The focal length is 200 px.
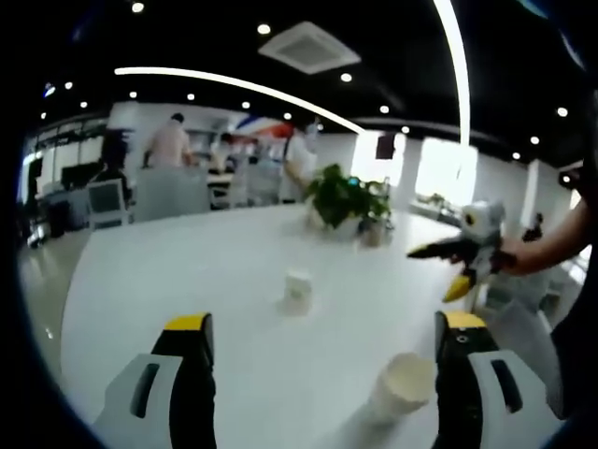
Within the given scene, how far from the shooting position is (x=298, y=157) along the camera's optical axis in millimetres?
1507

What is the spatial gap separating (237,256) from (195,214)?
541 mm

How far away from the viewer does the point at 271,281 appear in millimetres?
489

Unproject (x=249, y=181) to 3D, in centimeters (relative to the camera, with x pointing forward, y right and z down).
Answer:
(226.2, -84.0, -59.1)

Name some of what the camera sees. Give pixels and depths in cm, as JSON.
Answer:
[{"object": "upright cup", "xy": [400, 389], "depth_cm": 14.0}, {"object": "potted green plant", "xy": [342, 198], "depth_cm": 75.9}, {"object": "large white table", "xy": [187, 271], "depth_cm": 44.1}]

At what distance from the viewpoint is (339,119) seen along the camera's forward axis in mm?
4773

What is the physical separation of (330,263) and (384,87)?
3.797 m

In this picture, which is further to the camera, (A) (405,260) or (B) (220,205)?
(B) (220,205)

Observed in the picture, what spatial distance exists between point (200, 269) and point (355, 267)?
469 millimetres

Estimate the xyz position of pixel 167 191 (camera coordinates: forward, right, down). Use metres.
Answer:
(0.791, -0.772, -0.197)

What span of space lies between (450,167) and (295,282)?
17.163ft

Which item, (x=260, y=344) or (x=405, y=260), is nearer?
(x=260, y=344)

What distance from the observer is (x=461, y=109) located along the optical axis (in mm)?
2097

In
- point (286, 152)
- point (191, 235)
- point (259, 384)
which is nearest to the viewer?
point (259, 384)

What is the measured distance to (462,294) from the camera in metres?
0.210

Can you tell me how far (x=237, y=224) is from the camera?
85.9cm

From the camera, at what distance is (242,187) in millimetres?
2196

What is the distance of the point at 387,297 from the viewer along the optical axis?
477 mm
